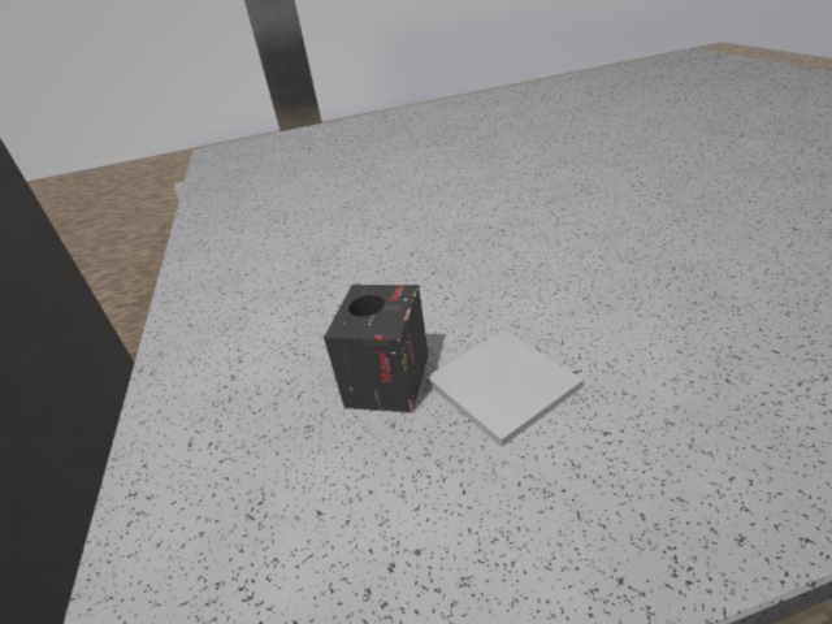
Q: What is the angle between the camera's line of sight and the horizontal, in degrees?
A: approx. 36 degrees
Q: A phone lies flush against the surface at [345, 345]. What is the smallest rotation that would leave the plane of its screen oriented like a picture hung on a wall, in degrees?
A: approx. 1 degree
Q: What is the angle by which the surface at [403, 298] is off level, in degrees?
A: approx. 0 degrees
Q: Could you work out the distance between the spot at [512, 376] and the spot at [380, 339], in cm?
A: approx. 10.6 centimetres
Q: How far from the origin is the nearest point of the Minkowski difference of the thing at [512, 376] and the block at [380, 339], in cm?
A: approx. 0.5 centimetres
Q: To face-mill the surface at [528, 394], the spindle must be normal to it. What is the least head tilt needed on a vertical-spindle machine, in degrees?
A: approx. 0 degrees
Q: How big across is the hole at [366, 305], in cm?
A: approx. 2.6 centimetres
